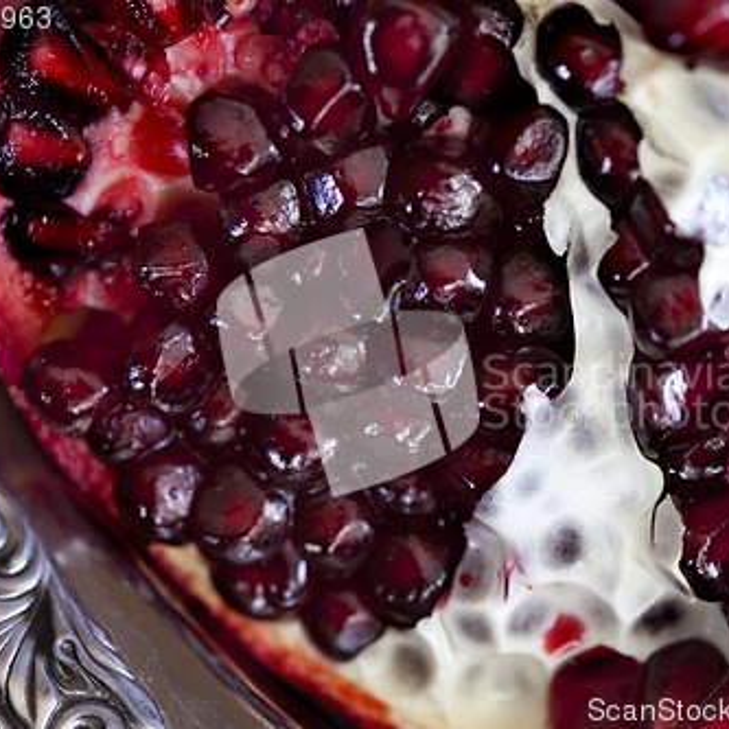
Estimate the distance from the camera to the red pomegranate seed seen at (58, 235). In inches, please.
8.0

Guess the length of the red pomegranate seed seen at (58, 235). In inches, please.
0.4

